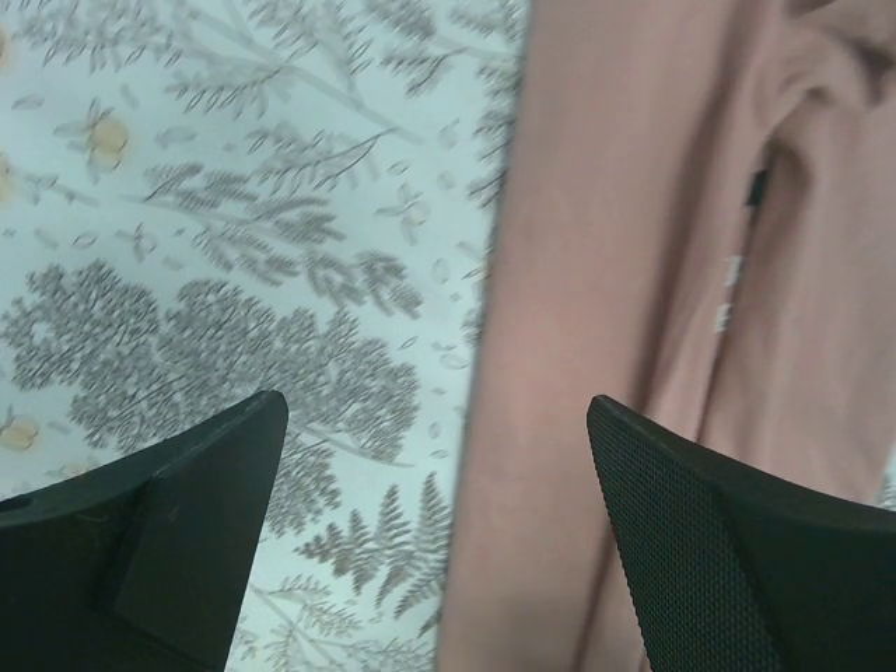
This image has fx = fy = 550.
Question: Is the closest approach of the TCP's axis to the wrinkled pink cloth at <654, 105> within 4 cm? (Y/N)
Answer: N

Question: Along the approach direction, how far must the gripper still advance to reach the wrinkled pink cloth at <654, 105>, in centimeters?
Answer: Close to 12.1 cm.

